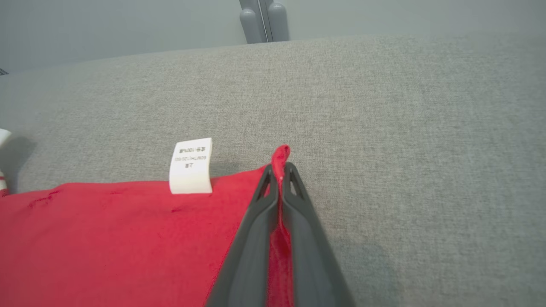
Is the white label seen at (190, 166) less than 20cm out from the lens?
yes
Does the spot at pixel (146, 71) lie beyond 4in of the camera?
yes
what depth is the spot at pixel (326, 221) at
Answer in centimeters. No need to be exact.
I'd say 13cm.
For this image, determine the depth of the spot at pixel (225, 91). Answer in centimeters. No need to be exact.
19cm or so.
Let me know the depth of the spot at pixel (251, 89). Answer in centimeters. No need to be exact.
Maybe 19cm.
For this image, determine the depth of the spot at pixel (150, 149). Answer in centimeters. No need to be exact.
About 17cm from the camera.
